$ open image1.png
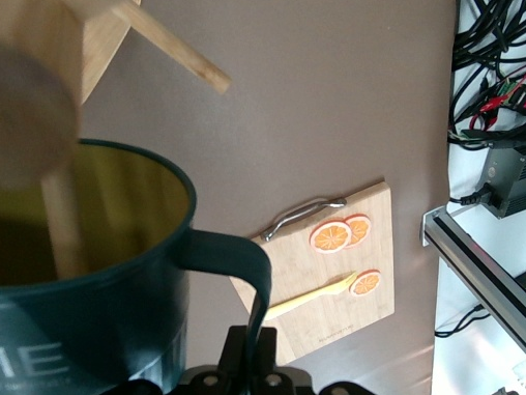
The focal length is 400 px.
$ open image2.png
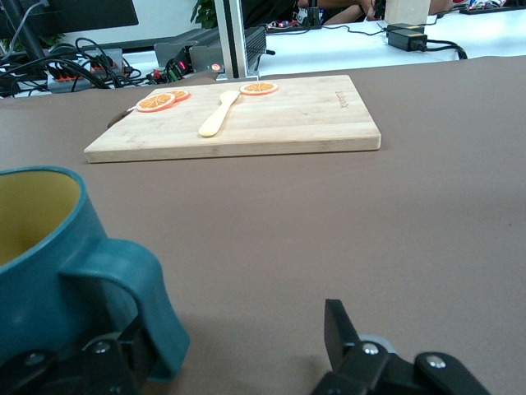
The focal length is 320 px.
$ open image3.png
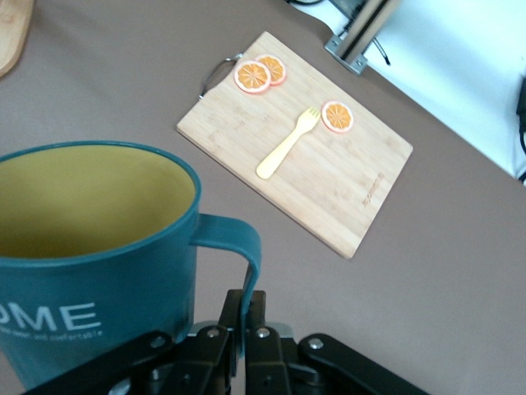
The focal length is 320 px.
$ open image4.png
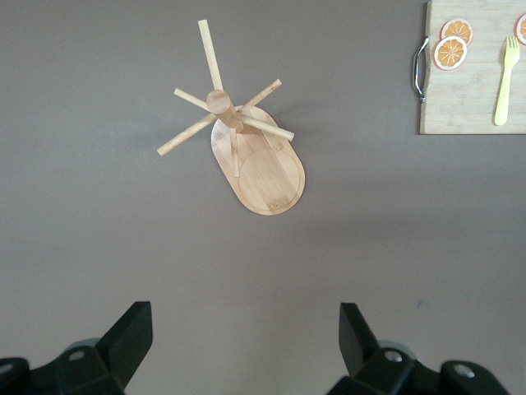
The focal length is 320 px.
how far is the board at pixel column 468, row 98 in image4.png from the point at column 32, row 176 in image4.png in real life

Somewhere around 84.7cm.

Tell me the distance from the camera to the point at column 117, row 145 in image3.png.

13.7cm.

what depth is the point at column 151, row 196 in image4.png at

62.3cm.

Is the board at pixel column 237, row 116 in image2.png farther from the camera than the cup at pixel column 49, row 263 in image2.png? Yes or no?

yes

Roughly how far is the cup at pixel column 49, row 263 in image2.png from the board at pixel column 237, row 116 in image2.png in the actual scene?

About 32.8cm.

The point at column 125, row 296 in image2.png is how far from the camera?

The camera is 13.7cm from the point at column 125, row 296 in image2.png.

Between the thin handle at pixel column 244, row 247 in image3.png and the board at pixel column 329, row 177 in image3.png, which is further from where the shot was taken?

That would be the board.

